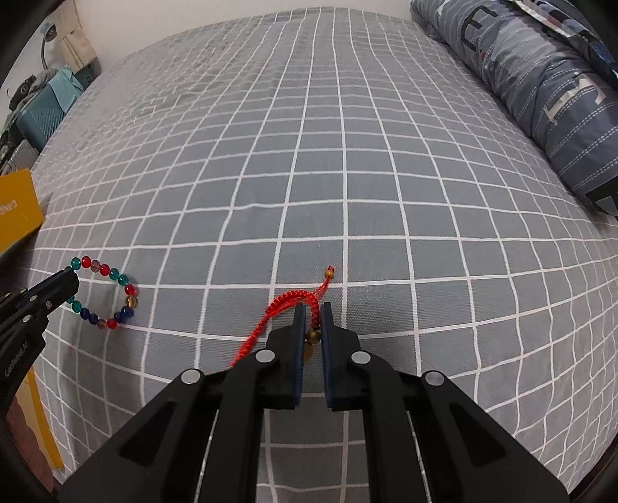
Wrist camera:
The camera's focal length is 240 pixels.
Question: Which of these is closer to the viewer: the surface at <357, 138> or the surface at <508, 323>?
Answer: the surface at <508, 323>

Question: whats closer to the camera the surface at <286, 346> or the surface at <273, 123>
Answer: the surface at <286, 346>

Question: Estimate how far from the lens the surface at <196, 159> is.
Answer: approx. 23.0 cm

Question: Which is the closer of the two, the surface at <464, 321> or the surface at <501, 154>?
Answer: the surface at <464, 321>

